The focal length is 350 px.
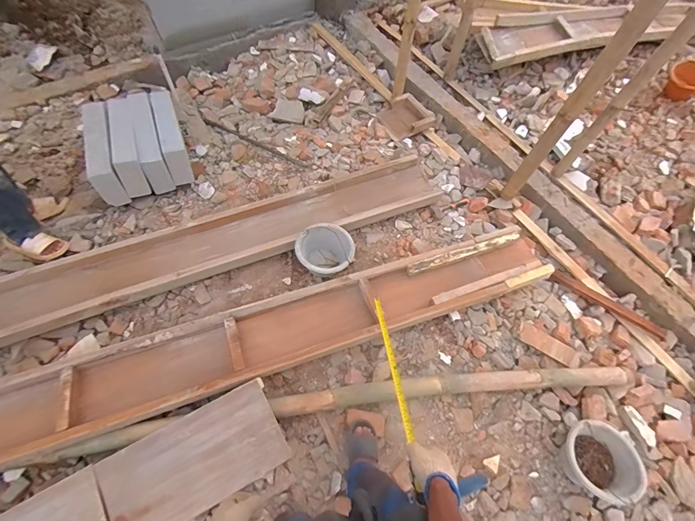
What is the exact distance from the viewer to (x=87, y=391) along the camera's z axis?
4.142ft

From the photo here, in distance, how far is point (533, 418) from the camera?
1416 millimetres

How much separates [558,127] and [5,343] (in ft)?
7.566

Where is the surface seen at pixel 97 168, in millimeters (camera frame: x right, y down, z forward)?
(-1039, -381, 1446)

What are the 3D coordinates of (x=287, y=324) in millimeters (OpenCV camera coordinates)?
(-248, 266, 1437)

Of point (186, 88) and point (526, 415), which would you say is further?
point (186, 88)

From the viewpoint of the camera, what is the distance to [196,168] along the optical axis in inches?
71.30

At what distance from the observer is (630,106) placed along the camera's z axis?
2190 mm

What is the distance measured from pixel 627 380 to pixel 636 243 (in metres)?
0.784

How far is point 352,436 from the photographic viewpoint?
130.6 centimetres

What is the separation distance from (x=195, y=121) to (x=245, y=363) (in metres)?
1.476

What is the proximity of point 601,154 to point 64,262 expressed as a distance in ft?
9.275

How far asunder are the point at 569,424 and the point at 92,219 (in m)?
2.225

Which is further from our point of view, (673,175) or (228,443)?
(673,175)

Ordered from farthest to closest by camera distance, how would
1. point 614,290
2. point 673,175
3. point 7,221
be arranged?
point 673,175, point 614,290, point 7,221

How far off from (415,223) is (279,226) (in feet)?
2.345

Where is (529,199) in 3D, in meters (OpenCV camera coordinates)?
(1.027, -0.346, 1.955)

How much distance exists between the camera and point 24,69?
1.994m

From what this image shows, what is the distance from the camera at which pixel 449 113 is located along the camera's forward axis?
7.207 ft

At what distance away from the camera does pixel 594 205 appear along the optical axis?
1.925 meters

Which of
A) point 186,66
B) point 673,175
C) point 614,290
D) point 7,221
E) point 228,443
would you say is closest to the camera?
point 228,443

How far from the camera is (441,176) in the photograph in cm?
204.6

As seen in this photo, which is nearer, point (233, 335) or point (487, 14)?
point (233, 335)
